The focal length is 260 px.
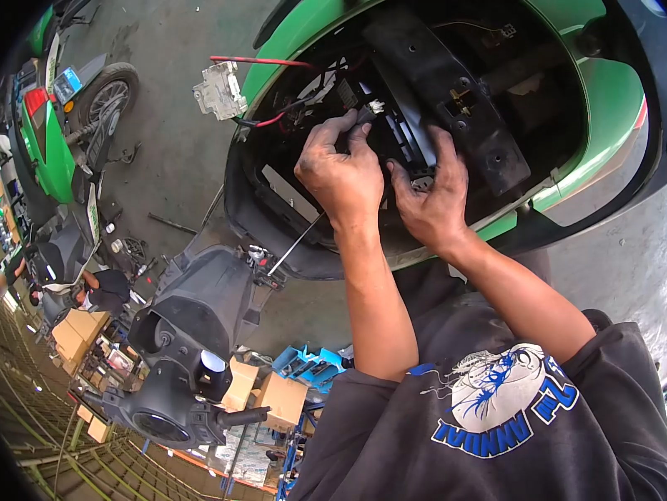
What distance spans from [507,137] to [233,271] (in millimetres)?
955

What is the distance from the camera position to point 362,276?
0.889 feet

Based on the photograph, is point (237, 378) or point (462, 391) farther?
point (237, 378)

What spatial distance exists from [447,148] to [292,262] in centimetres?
45.0

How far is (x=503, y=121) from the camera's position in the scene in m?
0.190

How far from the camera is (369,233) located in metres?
0.261

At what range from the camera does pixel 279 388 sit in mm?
2162

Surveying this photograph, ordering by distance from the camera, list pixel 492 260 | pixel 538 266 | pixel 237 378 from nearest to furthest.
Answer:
pixel 492 260, pixel 538 266, pixel 237 378

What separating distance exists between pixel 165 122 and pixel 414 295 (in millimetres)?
1489

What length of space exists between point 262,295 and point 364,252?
88.9 cm

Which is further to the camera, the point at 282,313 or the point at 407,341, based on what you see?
the point at 282,313

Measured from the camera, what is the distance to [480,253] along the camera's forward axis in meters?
0.247

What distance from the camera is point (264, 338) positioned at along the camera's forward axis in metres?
1.973

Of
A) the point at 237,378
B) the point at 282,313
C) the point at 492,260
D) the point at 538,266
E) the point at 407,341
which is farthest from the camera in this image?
the point at 237,378

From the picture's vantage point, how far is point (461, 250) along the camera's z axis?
25.5cm

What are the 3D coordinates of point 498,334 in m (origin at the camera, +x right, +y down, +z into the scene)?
(0.251, 0.128, 0.321)

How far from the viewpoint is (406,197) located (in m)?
0.267

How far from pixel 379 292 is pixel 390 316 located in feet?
0.116

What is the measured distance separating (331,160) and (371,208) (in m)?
0.063

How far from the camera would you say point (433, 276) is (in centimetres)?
53.2

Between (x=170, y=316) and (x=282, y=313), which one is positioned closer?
(x=170, y=316)

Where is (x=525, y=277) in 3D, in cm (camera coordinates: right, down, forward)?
(21.0, 2.9, 22.6)

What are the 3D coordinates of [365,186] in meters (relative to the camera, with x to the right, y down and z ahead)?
(0.030, -0.061, 0.243)
